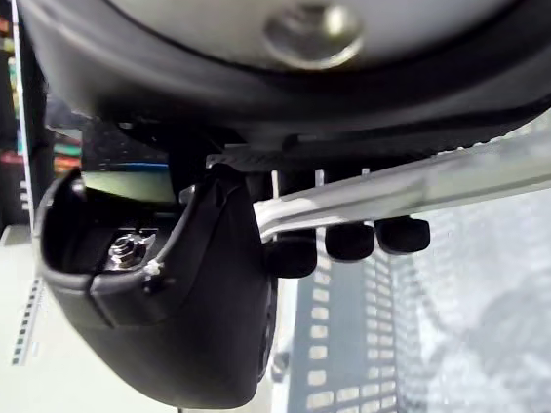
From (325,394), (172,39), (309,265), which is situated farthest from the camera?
(325,394)

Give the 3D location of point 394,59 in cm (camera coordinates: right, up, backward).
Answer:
(2.0, 2.4, -4.8)

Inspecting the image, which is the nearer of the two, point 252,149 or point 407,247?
point 252,149

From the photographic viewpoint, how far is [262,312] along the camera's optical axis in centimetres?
9.3

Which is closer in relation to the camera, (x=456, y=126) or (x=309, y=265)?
(x=456, y=126)

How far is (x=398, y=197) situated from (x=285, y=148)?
3.6cm

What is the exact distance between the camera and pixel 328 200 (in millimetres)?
88

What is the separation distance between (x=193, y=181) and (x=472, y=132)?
62 mm

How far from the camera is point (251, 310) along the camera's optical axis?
0.270 feet

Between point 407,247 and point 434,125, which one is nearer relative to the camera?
point 434,125

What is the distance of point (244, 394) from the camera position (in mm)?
89

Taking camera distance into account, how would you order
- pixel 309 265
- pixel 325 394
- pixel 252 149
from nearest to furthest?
pixel 252 149, pixel 309 265, pixel 325 394

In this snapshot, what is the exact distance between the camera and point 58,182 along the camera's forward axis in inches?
2.56

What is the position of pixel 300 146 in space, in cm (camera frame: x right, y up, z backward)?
(0.6, 1.3, -6.5)

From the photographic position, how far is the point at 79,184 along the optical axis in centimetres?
6.3

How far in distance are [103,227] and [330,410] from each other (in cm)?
21.0

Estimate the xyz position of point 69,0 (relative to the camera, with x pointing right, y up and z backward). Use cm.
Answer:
(-3.0, 3.0, -4.3)

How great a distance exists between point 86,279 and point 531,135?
0.098m

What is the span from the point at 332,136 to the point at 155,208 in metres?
0.040

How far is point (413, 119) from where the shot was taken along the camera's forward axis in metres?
0.056

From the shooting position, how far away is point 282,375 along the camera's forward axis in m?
0.182

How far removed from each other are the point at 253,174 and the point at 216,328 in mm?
50

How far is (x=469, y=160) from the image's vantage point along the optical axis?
0.232 ft
